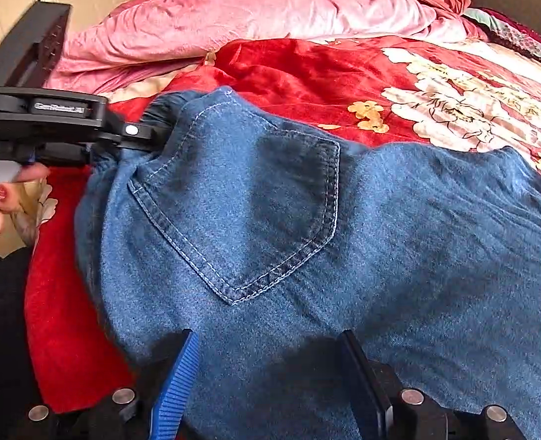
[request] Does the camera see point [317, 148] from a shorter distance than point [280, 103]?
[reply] Yep.
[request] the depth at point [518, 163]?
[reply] 15.2 cm.
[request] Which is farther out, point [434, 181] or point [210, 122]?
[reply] Point [210, 122].
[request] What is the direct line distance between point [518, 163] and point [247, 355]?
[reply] 20.6 cm.
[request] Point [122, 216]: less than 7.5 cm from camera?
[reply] Nope.
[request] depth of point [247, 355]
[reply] 10.8 cm.
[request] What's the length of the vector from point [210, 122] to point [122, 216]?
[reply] 7.3 cm.
